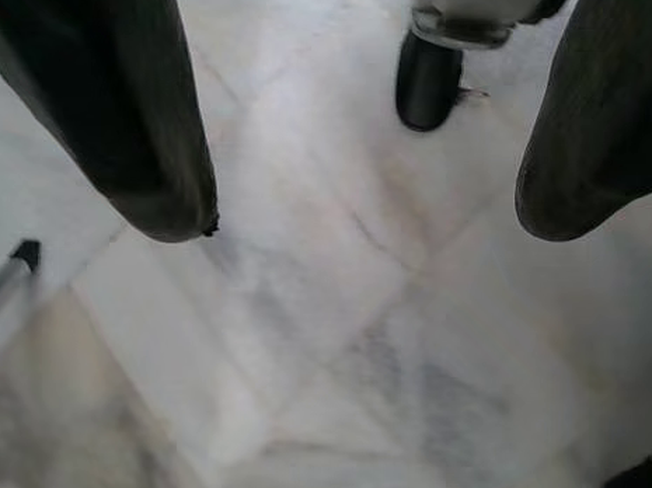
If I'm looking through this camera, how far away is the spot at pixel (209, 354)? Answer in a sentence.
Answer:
From where the picture was taken, the spot at pixel (209, 354) is about 65.7 cm away.
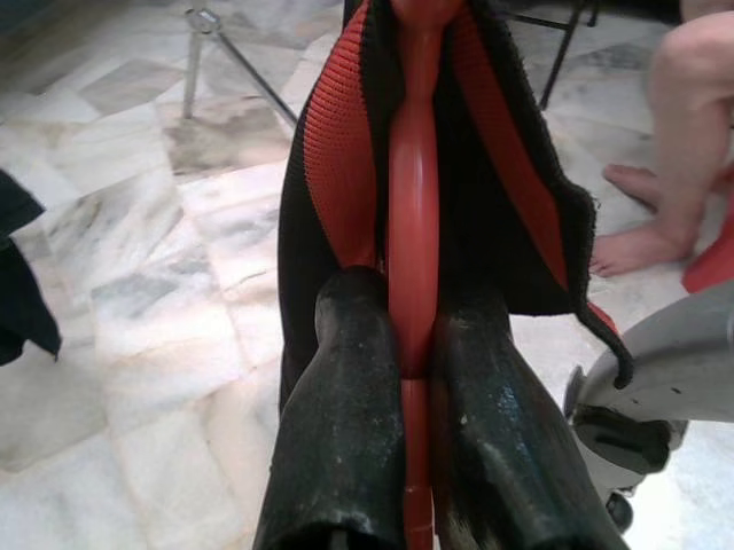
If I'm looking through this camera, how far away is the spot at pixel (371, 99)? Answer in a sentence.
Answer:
From where the picture was taken, the spot at pixel (371, 99) is about 7.7 cm away.
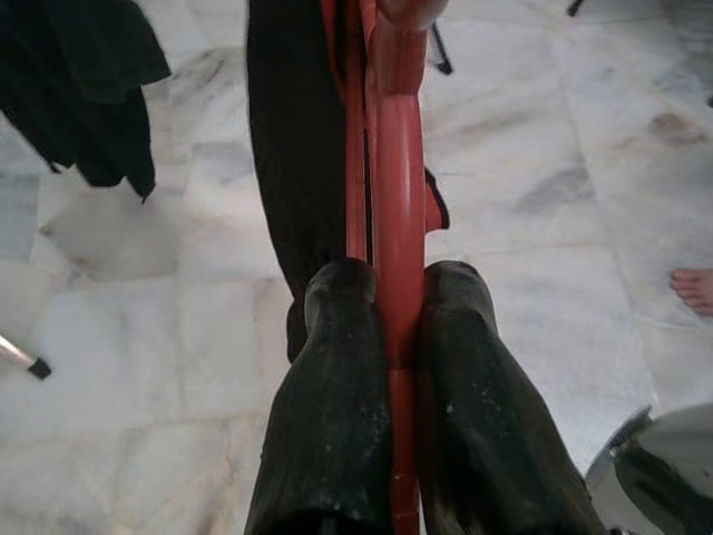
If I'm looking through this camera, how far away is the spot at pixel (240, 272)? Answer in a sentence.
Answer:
From where the picture was taken, the spot at pixel (240, 272) is about 86.0 cm away.
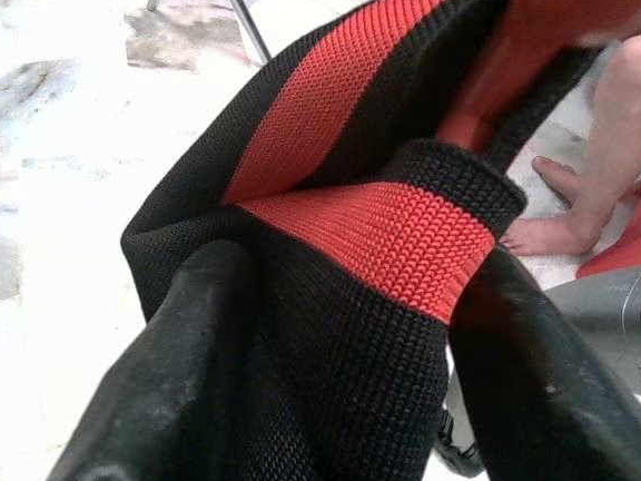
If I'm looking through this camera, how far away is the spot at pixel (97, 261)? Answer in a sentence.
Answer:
From where the picture was taken, the spot at pixel (97, 261) is about 83.0 cm away.
